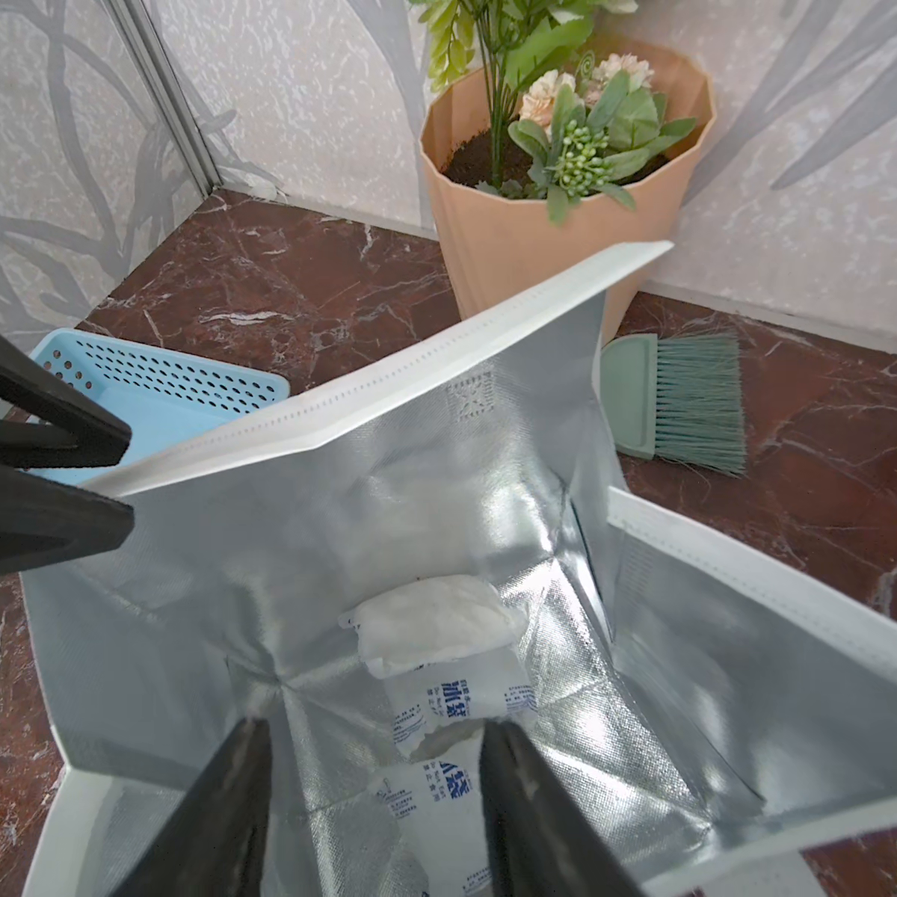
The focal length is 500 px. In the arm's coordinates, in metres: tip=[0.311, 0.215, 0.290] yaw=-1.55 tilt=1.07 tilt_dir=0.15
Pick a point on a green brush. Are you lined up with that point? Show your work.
Green brush: pixel (671, 400)
Spot straight below the gripper: (465, 792)
Offset right in the image ≈ 0.194 m
Offset up in the image ≈ 0.263 m
Image right, in the arm's axes = (cos(yaw), sin(yaw)) = (cos(-1.55), sin(-1.55)) = (0.021, -1.000)
Image up, in the arm's axes = (-sin(yaw), cos(yaw)) = (1.000, 0.021)
Move = offset right · image right + offset up · image up = 0.194 · (0.021, -1.000) + 0.263 · (1.000, 0.021) = (0.267, -0.188) m
New position = tip + move = (0.311, 0.215) + (0.267, -0.188) = (0.578, 0.027) m
Distance to move = √(0.267² + (-0.188)²) = 0.327 m
Lined up (within 0.02 m)? 0.327 ≥ 0.02, so no
